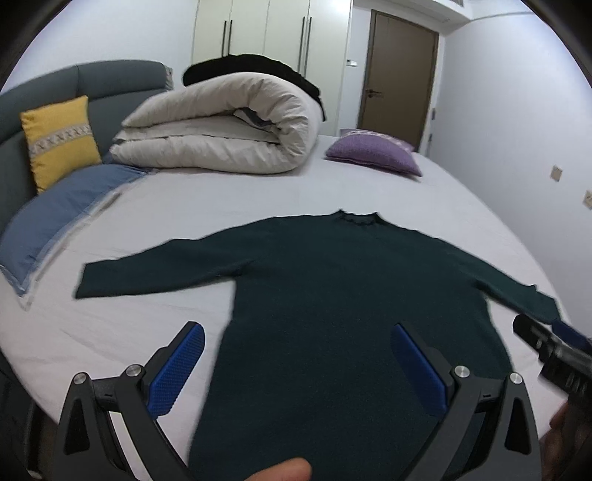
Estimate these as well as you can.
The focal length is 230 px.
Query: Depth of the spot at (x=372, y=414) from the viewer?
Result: About 18.9 centimeters.
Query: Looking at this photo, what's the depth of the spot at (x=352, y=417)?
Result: About 18.8 centimeters.
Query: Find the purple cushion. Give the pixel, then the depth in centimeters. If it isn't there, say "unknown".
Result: (x=374, y=151), 80.8 centimeters
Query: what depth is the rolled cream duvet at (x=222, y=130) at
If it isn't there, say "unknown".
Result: About 66.1 centimeters.
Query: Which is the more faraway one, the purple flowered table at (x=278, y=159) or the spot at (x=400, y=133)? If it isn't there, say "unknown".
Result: unknown
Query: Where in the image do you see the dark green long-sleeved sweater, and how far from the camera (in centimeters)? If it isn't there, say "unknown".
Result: (x=333, y=295), 32.0 centimeters
